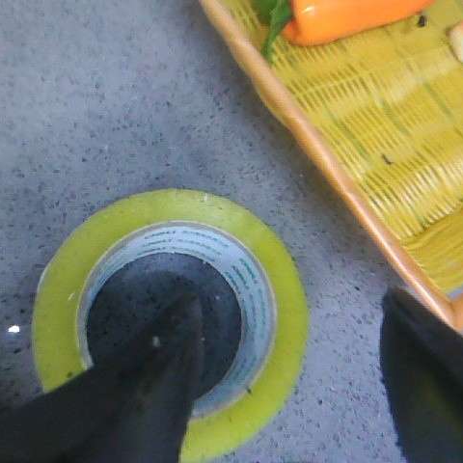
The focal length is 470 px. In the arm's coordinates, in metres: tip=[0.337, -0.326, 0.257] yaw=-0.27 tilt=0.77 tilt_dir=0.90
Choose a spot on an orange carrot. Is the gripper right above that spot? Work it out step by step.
Orange carrot: at (320, 21)
Spot straight below the gripper: (183, 361)
Offset right in the picture ≈ 0.058 m
Offset up in the picture ≈ 0.202 m
Picture right, in the arm's axes = (cos(yaw), sin(yaw)) = (cos(-0.27), sin(-0.27)) = (0.964, -0.267)
Picture up, in the arm's axes = (-sin(yaw), cos(yaw)) = (0.267, 0.964)
Move = offset right · picture right + offset up · picture up = 0.058 · (0.964, -0.267) + 0.202 · (0.267, 0.964) = (0.110, 0.179) m
Target = tip + move = (0.337, -0.326) + (0.110, 0.179) = (0.447, -0.147) m
Distance to move = √(0.110² + 0.179²) = 0.210 m
Lined up (within 0.02 m)? 0.210 ≥ 0.02, so no
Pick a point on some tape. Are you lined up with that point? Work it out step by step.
Tape: at (189, 222)
Spot straight below the gripper: (183, 361)
Offset right in the picture ≈ -0.012 m
Offset up in the picture ≈ 0.058 m
Picture right, in the arm's axes = (cos(yaw), sin(yaw)) = (cos(-0.27), sin(-0.27)) = (0.964, -0.267)
Picture up, in the arm's axes = (-sin(yaw), cos(yaw)) = (0.267, 0.964)
Move = offset right · picture right + offset up · picture up = -0.012 · (0.964, -0.267) + 0.058 · (0.267, 0.964) = (0.004, 0.059) m
Target = tip + move = (0.337, -0.326) + (0.004, 0.059) = (0.341, -0.267) m
Distance to move = √(0.004² + 0.059²) = 0.059 m
Lined up (within 0.02 m)? 0.059 ≥ 0.02, so no
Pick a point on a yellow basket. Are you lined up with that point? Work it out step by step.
Yellow basket: at (410, 132)
Spot straight below the gripper: (183, 361)
Offset right in the picture ≈ 0.139 m
Offset up in the picture ≈ 0.156 m
Picture right, in the arm's axes = (cos(yaw), sin(yaw)) = (cos(-0.27), sin(-0.27)) = (0.964, -0.267)
Picture up, in the arm's axes = (-sin(yaw), cos(yaw)) = (0.267, 0.964)
Move = offset right · picture right + offset up · picture up = 0.139 · (0.964, -0.267) + 0.156 · (0.267, 0.964) = (0.176, 0.113) m
Target = tip + move = (0.337, -0.326) + (0.176, 0.113) = (0.513, -0.213) m
Distance to move = √(0.176² + 0.113²) = 0.209 m
Lined up (within 0.02 m)? 0.209 ≥ 0.02, so no
